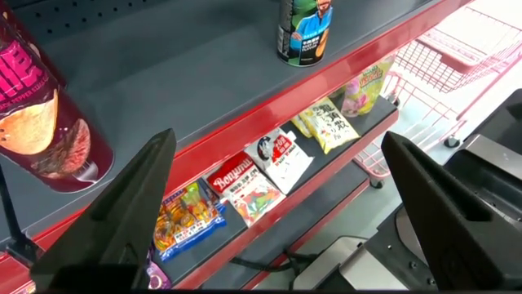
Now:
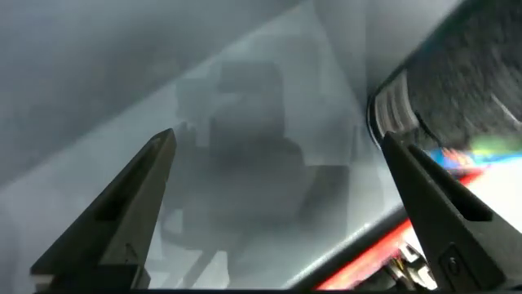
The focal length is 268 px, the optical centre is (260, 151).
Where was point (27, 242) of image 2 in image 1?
[152, 90]
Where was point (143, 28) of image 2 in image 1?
[203, 27]
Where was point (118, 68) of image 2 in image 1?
[193, 38]
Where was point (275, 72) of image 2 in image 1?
[262, 36]
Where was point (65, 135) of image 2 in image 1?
[169, 58]
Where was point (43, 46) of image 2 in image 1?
[158, 33]
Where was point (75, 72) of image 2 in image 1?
[173, 40]
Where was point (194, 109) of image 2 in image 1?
[228, 47]
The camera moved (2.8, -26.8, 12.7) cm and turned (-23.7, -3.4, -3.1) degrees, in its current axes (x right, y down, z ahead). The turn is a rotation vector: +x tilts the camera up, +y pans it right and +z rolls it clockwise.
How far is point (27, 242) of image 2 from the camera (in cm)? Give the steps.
In image 1: (152, 90)
Lens distortion: small
With the camera's turn undone = (152, 90) rotated by (23.7, 3.4, 3.1) degrees = (157, -51)
Parallax in y = -51 − 242 = -293 px
Pixels from centre = -51 − 151 = -202 px
Depth = (focal length × move down − pixels from centre × move ahead) ÷ parallax = (268 × (-26.8) − (-202) × 12.7) ÷ (-293) = (-7182.4 − (-2565.4)) ÷ (-293) = -4617 ÷ (-293) = 15.8 cm
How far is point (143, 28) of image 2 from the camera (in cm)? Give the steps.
In image 1: (203, 27)
Lens distortion: small
With the camera's turn undone = (203, 27) rotated by (23.7, 3.4, 3.1) degrees = (215, -153)
Parallax in y = -153 − 28 = -181 px
Pixels from centre = -153 − 151 = -304 px
Depth = (focal length × move down − pixels from centre × move ahead) ÷ parallax = (268 × (-26.8) − (-304) × 12.7) ÷ (-181) = (-7182.4 − (-3860.8)) ÷ (-181) = -3321.6 ÷ (-181) = 18.4 cm
